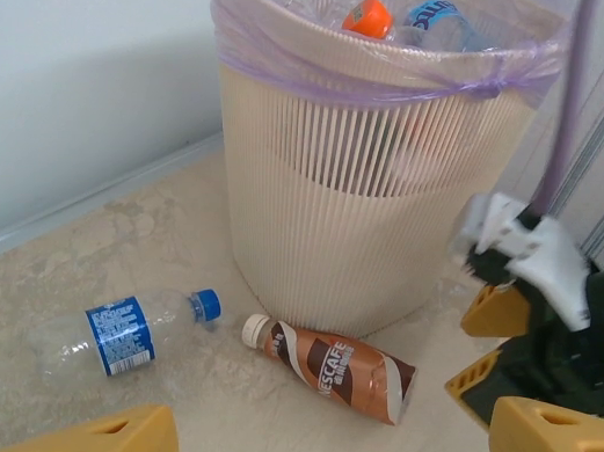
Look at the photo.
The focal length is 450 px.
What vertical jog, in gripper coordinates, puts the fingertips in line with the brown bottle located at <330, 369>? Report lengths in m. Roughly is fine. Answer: 0.18 m down
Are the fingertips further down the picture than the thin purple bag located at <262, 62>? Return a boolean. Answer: true
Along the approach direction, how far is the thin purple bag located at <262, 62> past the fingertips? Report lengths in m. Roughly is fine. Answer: 0.25 m
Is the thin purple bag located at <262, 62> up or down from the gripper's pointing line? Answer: up
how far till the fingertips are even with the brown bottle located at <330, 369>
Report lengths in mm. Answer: 234 mm
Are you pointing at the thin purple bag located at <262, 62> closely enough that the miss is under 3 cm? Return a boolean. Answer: false
